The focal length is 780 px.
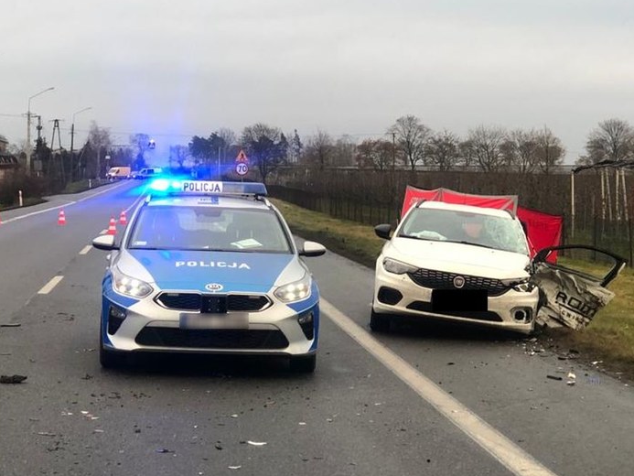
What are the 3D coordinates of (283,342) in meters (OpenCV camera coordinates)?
(-0.27, 0.85, 6.34)

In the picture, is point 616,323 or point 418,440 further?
point 616,323

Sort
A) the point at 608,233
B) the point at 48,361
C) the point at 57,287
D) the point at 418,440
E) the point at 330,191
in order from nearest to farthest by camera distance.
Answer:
the point at 418,440 → the point at 48,361 → the point at 57,287 → the point at 608,233 → the point at 330,191

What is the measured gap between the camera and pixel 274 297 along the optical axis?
250 inches

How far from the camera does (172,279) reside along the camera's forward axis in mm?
6341

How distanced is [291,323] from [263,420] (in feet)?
3.61

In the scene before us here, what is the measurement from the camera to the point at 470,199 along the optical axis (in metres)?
19.7

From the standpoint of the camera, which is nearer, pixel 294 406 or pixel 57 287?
pixel 294 406

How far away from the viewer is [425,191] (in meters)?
22.2

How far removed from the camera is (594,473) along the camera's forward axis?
457 cm

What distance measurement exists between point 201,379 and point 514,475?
2.87m

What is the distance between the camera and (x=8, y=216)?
112ft

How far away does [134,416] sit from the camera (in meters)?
5.38

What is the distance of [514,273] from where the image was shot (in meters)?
8.59

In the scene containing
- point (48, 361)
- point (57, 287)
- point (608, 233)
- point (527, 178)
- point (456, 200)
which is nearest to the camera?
point (48, 361)

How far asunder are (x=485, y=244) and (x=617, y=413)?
3.87 meters

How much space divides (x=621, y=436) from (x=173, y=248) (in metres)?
4.15

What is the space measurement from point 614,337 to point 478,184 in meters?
29.9

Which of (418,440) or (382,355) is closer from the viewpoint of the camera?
(418,440)

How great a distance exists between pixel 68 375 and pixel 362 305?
5384 mm

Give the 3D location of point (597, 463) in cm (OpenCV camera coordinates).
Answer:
(170, 137, 475)

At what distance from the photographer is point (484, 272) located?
27.9ft

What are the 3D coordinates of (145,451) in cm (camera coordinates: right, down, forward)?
(-102, 128, 469)
